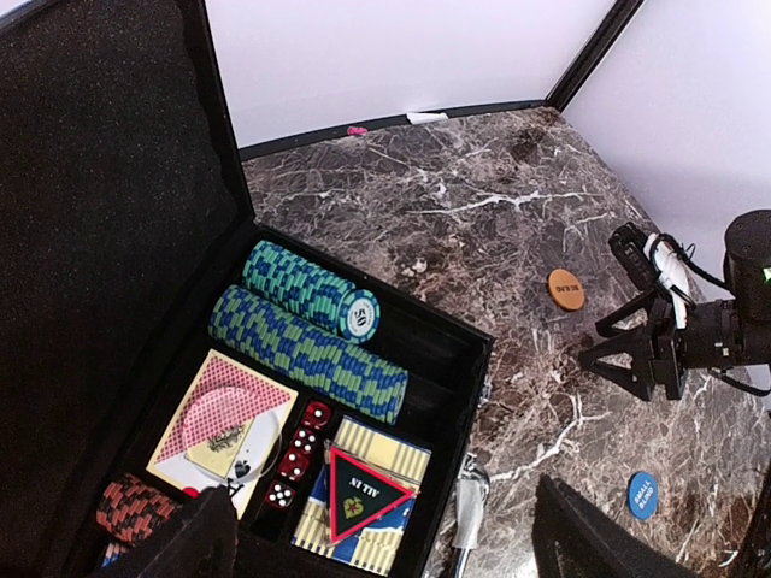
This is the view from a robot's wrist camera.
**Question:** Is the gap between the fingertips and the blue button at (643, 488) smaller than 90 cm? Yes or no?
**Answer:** yes

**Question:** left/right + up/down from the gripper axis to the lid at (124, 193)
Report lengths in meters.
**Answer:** 0.132 m to the left / 0.059 m up

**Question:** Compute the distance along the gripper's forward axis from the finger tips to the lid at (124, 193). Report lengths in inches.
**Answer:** approximately 4.9 in

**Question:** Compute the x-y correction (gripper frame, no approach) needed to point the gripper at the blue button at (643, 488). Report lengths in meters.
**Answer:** 0.264 m to the right / 0.223 m down

